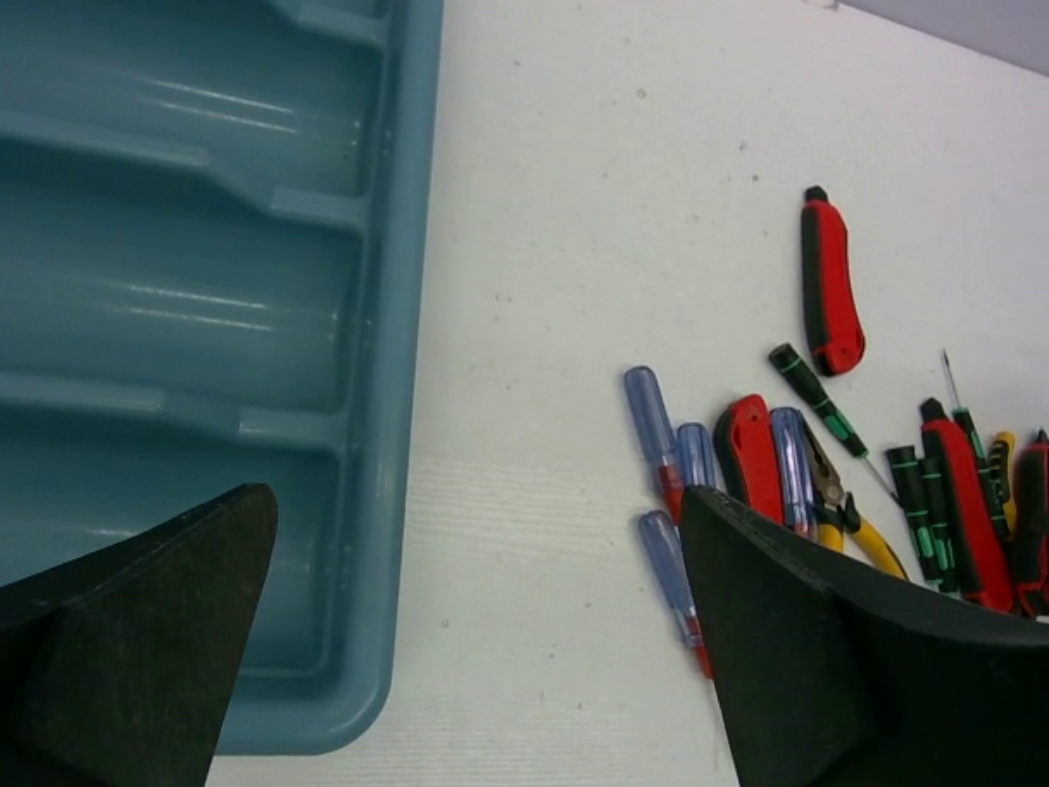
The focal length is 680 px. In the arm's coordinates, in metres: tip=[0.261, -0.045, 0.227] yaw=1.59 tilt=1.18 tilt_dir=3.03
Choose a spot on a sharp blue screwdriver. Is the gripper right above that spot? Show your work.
Sharp blue screwdriver: at (656, 527)
Spot straight below the gripper: (391, 553)
Error right in the picture ~ 0.168 m
Error up in the picture ~ 0.025 m
Picture right, in the arm's axes = (cos(yaw), sin(yaw)) = (cos(1.59), sin(1.59)) = (-0.019, 1.000)
Picture up, in the arm's axes = (-sin(yaw), cos(yaw)) = (-1.000, -0.019)
Move = error right * picture right + error up * picture up = 0.168 * (-0.019, 1.000) + 0.025 * (-1.000, -0.019) = (-0.028, 0.168) m
Target = tip + move = (0.261, -0.045) + (-0.028, 0.168) = (0.233, 0.123) m
Distance to move = sqrt((-0.028)**2 + 0.168**2) = 0.170 m
Lined up (within 0.02 m)? 0.170 >= 0.02, so no
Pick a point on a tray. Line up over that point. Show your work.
Tray: at (188, 180)
Spot straight below the gripper: (391, 553)
Error right in the picture ~ -0.100 m
Error up in the picture ~ 0.173 m
Picture right, in the arm's axes = (cos(yaw), sin(yaw)) = (cos(1.59), sin(1.59)) = (-0.019, 1.000)
Picture up, in the arm's axes = (-sin(yaw), cos(yaw)) = (-1.000, -0.019)
Move = error right * picture right + error up * picture up = -0.100 * (-0.019, 1.000) + 0.173 * (-1.000, -0.019) = (-0.171, -0.103) m
Target = tip + move = (0.261, -0.045) + (-0.171, -0.103) = (0.090, -0.148) m
Distance to move = sqrt((-0.171)**2 + (-0.103)**2) = 0.200 m
Lined up before moving (within 0.02 m)? 0.200 >= 0.02, so no
